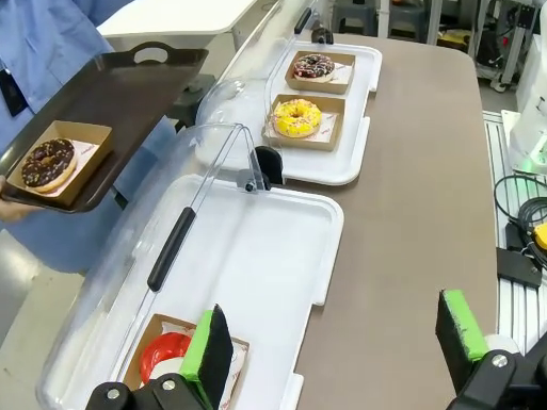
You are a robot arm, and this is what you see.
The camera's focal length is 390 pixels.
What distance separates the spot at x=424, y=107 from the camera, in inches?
30.1in
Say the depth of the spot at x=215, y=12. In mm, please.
1196mm
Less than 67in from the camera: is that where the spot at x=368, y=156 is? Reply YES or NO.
YES
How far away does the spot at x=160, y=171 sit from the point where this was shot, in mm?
472mm
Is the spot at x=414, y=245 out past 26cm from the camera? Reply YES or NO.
YES
